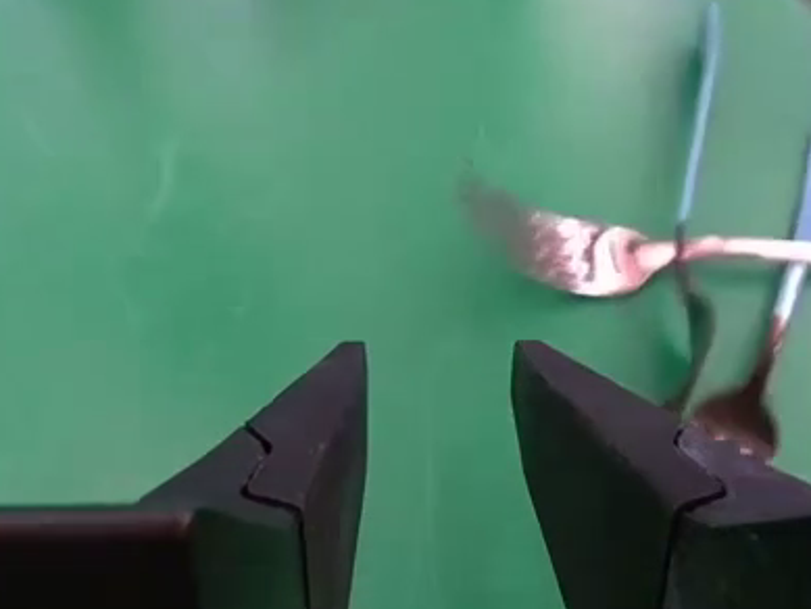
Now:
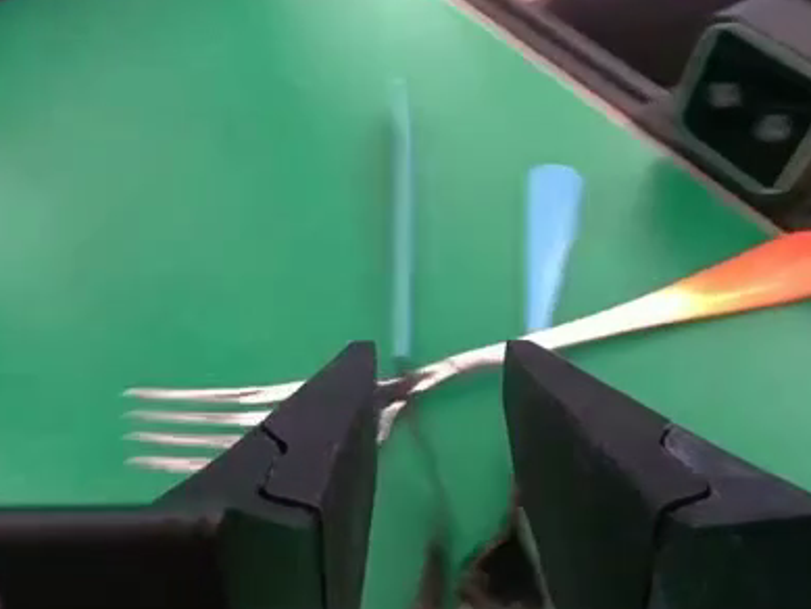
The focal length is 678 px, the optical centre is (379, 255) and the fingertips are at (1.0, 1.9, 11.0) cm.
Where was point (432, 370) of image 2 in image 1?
[698, 244]
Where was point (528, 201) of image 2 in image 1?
out of view
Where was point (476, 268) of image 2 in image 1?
[758, 178]
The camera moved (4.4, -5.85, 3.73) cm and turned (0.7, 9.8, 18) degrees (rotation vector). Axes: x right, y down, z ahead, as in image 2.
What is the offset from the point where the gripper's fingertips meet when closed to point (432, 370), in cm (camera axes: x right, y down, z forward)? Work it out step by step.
Same point in image 1: (698, 244)
Lens distortion: small
Without the rotation = (698, 244) rotated by (-0.7, -9.8, -18) degrees = (551, 178)
Disparity in y = 178 - 370 = -192 px
Pixels from centre = 178 - 255 = -77 px
Depth = (focal length · move down - pixels from centre · move ahead) / disparity = (678 · (-5.85) - (-77) · 3.73) / (-192) = (-3966.3 - (-287.21)) / (-192) = -3679.09 / (-192) = 19.2 cm
Right of the camera = (x - centre x) · depth / focal length = (432 - 379) · 19.2 / 678 = 1.5 cm
Down from the camera = (y - centre y) · depth / focal length = (370 - 255) · 19.2 / 678 = 3.3 cm
From the fingertips = (right, down, depth) - fingertips = (1.5, 3.3, 19.2) - (1.0, 1.9, 11.0) = (0.5, 1.4, 8.2) cm
Would the fingertips close on that exact spot? no
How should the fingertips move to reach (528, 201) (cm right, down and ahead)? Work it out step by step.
Same point in image 1: out of view, so can't triangulate
Depth ≈ 22.3 cm
Right of the camera = (x - centre x) · depth / focal length = (528 - 379) · 22.3 / 678 = 4.9 cm
Down from the camera = (y - centre y) · depth / focal length = (201 - 255) · 22.3 / 678 = -1.8 cm
From the fingertips = (right, down, depth) - fingertips = (4.9, -1.8, 22.3) - (1.0, 1.9, 11.0) = (3.9, -3.7, 11.3) cm
Would the fingertips close on that exact spot? no
